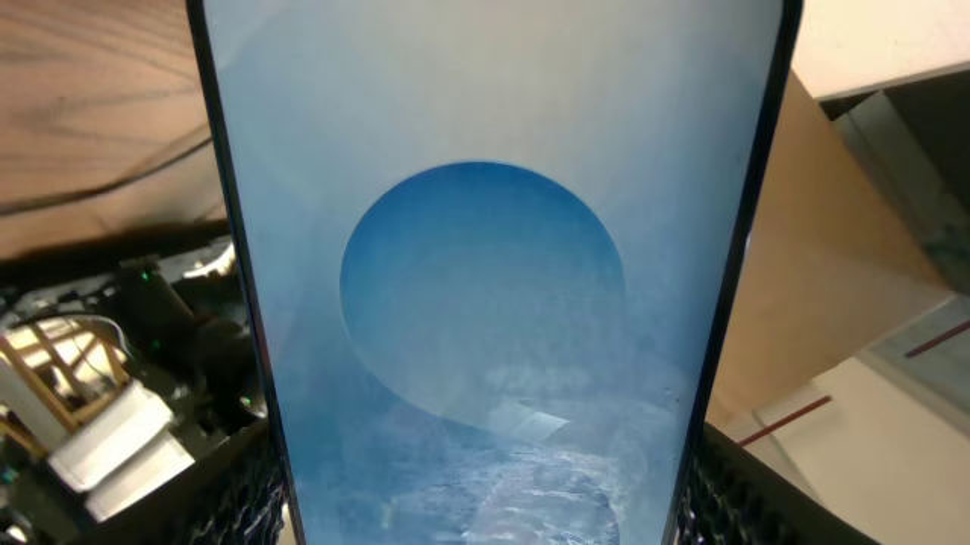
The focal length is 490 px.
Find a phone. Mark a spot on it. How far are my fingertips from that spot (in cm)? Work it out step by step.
Where the fingertips would meet: pixel (484, 447), depth ≈ 9.5 cm
Phone: pixel (493, 153), depth ≈ 7.1 cm
Forward = object depth - fingertip depth = 7.1 - 9.5 = -2.4 cm
Right of the fingertips ≈ 0.2 cm
Down from the fingertips ≈ -5.1 cm
Total distance = sqrt(forward^2 + right^2 + down^2) = sqrt((-2.4)^2 + 0.2^2 + (-5.1)^2) = 5.6 cm
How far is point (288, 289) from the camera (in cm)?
7.9
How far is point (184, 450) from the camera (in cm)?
44.0
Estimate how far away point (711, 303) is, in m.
0.080
